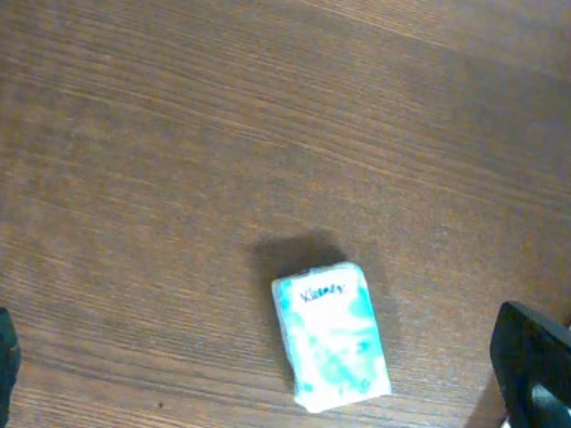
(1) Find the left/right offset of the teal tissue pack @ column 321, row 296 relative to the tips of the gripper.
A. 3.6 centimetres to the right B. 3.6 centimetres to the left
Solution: A
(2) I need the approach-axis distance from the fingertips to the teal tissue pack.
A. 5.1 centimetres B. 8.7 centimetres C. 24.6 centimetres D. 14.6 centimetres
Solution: D
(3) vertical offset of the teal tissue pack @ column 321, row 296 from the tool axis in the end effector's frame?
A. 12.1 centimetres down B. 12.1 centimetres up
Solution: A
